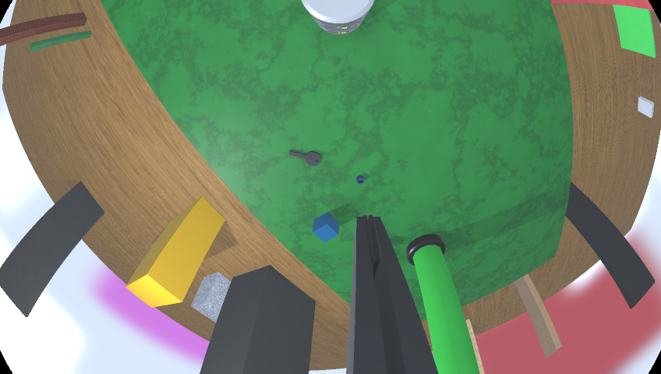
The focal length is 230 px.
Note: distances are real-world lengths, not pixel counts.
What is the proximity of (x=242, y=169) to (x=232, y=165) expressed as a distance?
2.0cm

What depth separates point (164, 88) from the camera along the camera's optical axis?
300 millimetres

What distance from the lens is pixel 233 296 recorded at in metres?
1.711

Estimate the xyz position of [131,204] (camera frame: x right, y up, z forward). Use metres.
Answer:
(-1.850, -0.163, 1.564)

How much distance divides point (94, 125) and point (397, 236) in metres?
2.300

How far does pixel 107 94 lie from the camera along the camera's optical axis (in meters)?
1.016

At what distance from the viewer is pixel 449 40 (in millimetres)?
251

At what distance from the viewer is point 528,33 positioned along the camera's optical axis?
215 mm

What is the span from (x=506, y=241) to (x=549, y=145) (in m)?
0.268

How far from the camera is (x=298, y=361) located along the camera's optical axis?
1.460 metres

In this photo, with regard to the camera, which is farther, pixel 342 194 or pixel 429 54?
pixel 342 194

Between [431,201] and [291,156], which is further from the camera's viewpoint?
[431,201]

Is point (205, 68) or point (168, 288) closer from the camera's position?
point (205, 68)

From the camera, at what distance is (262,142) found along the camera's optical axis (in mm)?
354

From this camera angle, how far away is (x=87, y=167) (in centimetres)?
136.4

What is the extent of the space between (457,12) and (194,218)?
1.583 m

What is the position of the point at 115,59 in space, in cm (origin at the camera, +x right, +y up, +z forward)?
(-145.6, 86.4, 88.8)
